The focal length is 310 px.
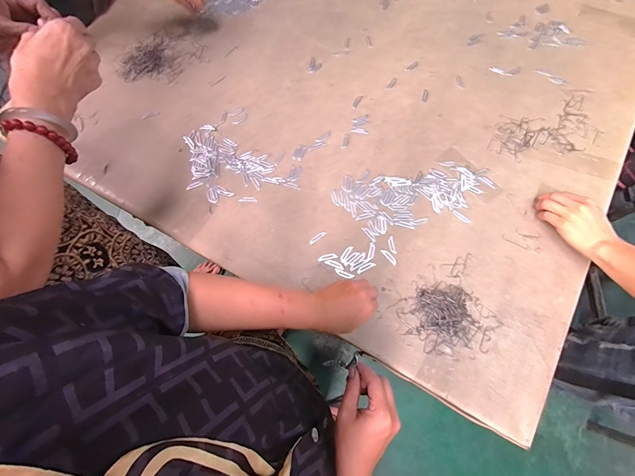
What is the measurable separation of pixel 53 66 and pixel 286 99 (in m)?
0.433

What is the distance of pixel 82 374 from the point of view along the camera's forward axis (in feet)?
0.634

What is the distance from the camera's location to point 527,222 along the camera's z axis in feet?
1.858

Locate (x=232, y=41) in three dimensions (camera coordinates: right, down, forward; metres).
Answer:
(-0.208, -0.480, 0.749)

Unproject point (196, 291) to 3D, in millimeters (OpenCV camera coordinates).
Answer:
(-148, 66, 374)

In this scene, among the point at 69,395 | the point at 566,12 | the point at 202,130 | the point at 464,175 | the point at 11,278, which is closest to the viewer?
the point at 69,395

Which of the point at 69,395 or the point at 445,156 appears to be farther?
the point at 445,156

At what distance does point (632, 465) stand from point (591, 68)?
1.417 m

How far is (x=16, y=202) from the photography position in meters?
0.289

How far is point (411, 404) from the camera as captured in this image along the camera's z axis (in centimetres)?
119.2

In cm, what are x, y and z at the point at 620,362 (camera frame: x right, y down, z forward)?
(54.5, 22.4, 55.0)

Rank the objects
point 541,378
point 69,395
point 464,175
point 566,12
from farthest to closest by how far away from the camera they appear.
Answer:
point 566,12, point 464,175, point 541,378, point 69,395

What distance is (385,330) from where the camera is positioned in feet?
1.695

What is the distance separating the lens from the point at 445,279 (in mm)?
539

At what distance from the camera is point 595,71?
666 millimetres

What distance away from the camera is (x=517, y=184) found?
589mm

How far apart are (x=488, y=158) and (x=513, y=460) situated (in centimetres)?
121.0

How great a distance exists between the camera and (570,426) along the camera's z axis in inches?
46.30

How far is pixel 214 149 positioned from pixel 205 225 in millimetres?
176

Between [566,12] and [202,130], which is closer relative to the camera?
[202,130]

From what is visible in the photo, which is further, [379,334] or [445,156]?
[445,156]

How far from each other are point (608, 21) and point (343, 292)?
0.906 meters

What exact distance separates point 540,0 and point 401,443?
144.5 cm
